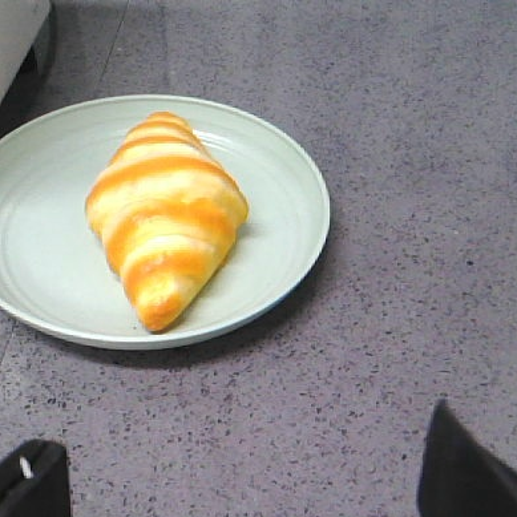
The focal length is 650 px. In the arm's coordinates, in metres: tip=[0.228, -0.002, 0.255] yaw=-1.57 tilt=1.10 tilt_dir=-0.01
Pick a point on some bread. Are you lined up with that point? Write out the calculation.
Bread: pixel (166, 211)
Where the gripper would land if lowered straight down: below the picture
Gap right in the picture ≈ -0.033 m
Gap up in the picture ≈ 0.192 m
Picture right, in the arm's axes = (cos(yaw), sin(yaw)) = (cos(-1.57), sin(-1.57)) = (0.001, -1.000)
Picture up, in the arm's axes = (-sin(yaw), cos(yaw)) = (1.000, 0.001)
Move = gap right · picture right + gap up · picture up = -0.033 · (0.001, -1.000) + 0.192 · (1.000, 0.001) = (0.192, 0.033) m
Target = tip + move = (0.228, -0.002) + (0.192, 0.033) = (0.420, 0.031) m
Length of the move = √(0.192² + 0.033²) = 0.195 m
Lined up (within 0.02 m)? 0.195 ≥ 0.02, so no
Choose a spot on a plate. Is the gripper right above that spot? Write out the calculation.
Plate: pixel (24, 242)
Where the gripper would land if lowered straight down: below the picture
Gap right in the picture ≈ -0.114 m
Gap up in the picture ≈ 0.210 m
Picture right, in the arm's axes = (cos(yaw), sin(yaw)) = (cos(-1.57), sin(-1.57)) = (0.001, -1.000)
Picture up, in the arm's axes = (-sin(yaw), cos(yaw)) = (1.000, 0.001)
Move = gap right · picture right + gap up · picture up = -0.114 · (0.001, -1.000) + 0.210 · (1.000, 0.001) = (0.210, 0.114) m
Target = tip + move = (0.228, -0.002) + (0.210, 0.114) = (0.438, 0.112) m
Length of the move = √(0.210² + 0.114²) = 0.239 m
Lined up (within 0.02 m)? 0.239 ≥ 0.02, so no
